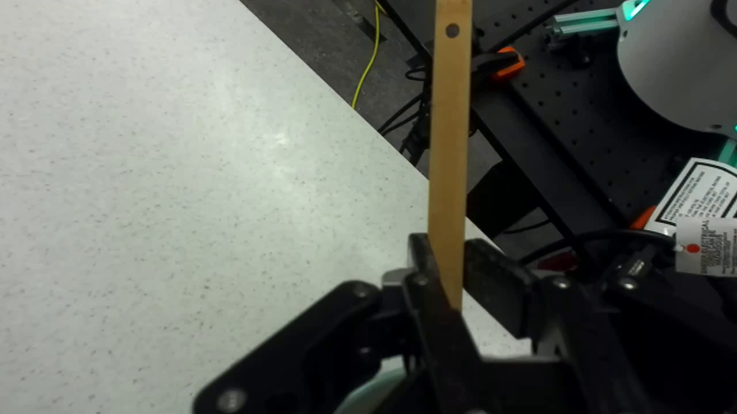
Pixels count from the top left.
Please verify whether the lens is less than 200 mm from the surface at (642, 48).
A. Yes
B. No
B

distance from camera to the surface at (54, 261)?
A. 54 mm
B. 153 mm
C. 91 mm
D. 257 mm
D

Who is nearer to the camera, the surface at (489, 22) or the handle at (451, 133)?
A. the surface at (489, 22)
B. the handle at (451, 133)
B

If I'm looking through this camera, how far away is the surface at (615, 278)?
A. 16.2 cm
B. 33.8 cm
B

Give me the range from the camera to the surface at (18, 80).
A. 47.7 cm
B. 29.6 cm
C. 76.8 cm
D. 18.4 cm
B

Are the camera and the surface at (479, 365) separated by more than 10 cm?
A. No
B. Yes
A

